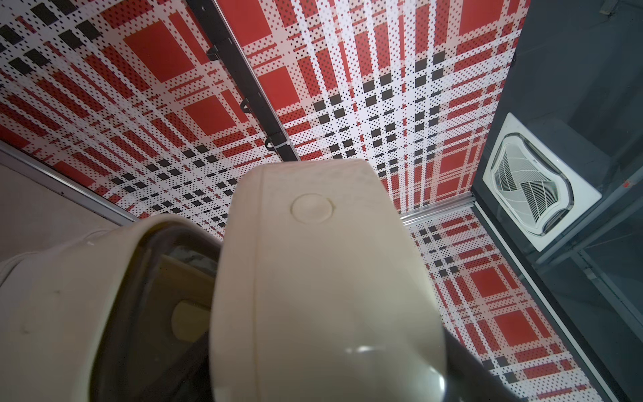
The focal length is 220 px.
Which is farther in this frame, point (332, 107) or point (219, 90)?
point (332, 107)

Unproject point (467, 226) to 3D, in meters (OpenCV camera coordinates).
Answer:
(0.472, 0.085, 0.748)

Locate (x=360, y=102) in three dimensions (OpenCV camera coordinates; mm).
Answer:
(73, -184, 459)

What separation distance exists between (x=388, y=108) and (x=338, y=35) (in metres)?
0.177

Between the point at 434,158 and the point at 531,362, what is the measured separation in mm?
510

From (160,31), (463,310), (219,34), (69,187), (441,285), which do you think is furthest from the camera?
(441,285)

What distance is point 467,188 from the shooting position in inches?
29.78

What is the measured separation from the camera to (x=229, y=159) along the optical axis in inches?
20.87

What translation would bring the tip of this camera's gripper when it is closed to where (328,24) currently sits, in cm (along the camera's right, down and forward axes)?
(0.5, -30.6, 25.8)

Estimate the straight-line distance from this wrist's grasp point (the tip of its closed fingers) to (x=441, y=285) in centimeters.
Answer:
70.7

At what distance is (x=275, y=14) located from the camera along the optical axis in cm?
33.3

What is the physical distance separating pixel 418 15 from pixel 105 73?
0.516 meters

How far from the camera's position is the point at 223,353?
0.060 meters

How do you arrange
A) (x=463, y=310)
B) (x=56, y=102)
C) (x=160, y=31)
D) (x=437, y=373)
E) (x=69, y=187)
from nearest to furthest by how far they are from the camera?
1. (x=437, y=373)
2. (x=160, y=31)
3. (x=56, y=102)
4. (x=69, y=187)
5. (x=463, y=310)

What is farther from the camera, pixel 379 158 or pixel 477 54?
pixel 379 158

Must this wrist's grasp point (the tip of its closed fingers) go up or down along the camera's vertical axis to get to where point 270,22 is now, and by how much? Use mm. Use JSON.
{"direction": "up", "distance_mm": 298}

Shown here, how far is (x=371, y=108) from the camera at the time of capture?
47.5cm

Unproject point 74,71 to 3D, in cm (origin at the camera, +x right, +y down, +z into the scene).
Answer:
(-40.1, -19.1, 36.1)

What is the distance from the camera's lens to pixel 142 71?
0.372 meters

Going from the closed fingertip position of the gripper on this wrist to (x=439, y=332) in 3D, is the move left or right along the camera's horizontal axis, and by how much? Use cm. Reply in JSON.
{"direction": "right", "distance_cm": 3.5}

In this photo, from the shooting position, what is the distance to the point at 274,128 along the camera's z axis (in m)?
0.436

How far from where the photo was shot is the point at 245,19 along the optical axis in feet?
1.087

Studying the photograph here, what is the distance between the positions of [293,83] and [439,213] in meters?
0.640

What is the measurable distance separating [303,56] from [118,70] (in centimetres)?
30.3

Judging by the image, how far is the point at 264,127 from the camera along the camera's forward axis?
0.428 metres

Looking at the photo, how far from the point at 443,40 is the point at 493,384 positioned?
0.484 m

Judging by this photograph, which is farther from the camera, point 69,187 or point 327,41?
point 69,187
